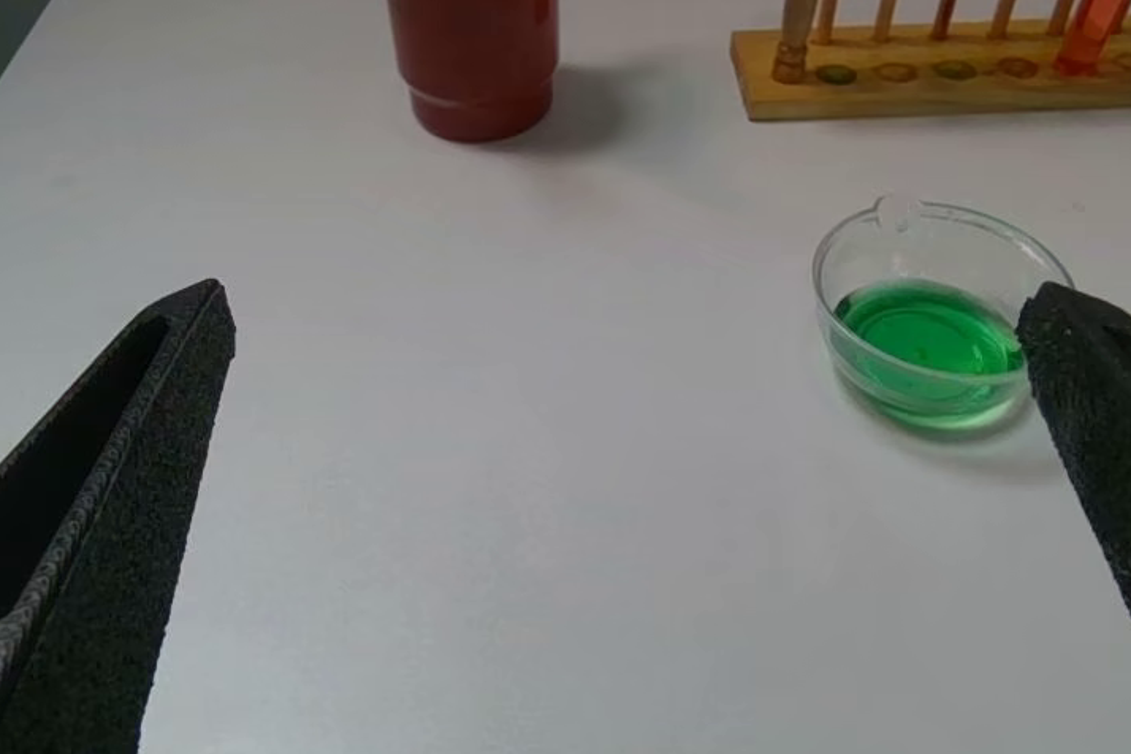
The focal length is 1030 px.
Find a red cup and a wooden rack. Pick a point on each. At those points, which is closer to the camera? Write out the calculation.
Red cup: at (471, 13), depth ≈ 43.5 cm
Wooden rack: at (816, 68), depth ≈ 50.0 cm
Depths: 43.5 < 50.0
Closer to the camera: red cup
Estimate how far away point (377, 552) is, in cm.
33.2
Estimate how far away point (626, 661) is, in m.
0.30
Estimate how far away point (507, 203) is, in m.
0.45
